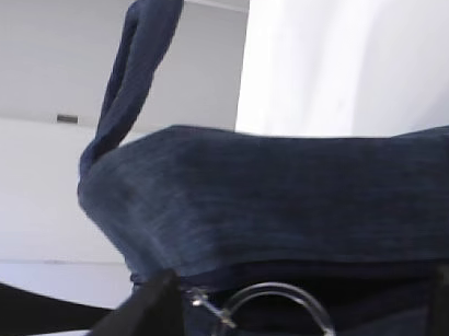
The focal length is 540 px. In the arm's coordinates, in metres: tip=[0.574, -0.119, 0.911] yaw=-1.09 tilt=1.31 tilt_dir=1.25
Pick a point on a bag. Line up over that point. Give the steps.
Bag: at (336, 224)
Going straight down, the gripper lands: right of the image
Gap right in the image ≈ -0.019 m
Gap up in the image ≈ 0.026 m
Image right, in the arm's axes = (cos(yaw), sin(yaw)) = (cos(-1.09), sin(-1.09)) = (0.462, -0.887)
Image up, in the arm's axes = (-sin(yaw), cos(yaw)) = (0.887, 0.462)
Move = gap right × image right + gap up × image up = -0.019 × (0.462, -0.887) + 0.026 × (0.887, 0.462) = (0.014, 0.029) m
Goal = tip + move = (0.574, -0.119) + (0.014, 0.029) = (0.588, -0.090) m
Distance to move = √(0.014² + 0.029²) = 0.032 m
Already lined up (within 0.02 m)? 0.032 ≥ 0.02, so no
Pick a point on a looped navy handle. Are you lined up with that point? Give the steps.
Looped navy handle: at (151, 24)
Going straight down, the gripper lands: right of the image
Gap right in the image ≈ -0.056 m
Gap up in the image ≈ 0.106 m
Image right, in the arm's axes = (cos(yaw), sin(yaw)) = (cos(-1.09), sin(-1.09)) = (0.462, -0.887)
Image up, in the arm's axes = (-sin(yaw), cos(yaw)) = (0.887, 0.462)
Move = gap right × image right + gap up × image up = -0.056 × (0.462, -0.887) + 0.106 × (0.887, 0.462) = (0.068, 0.099) m
Goal = tip + move = (0.574, -0.119) + (0.068, 0.099) = (0.642, -0.020) m
Distance to move = √(0.068² + 0.099²) = 0.120 m
Lined up (within 0.02 m)? 0.120 ≥ 0.02, so no
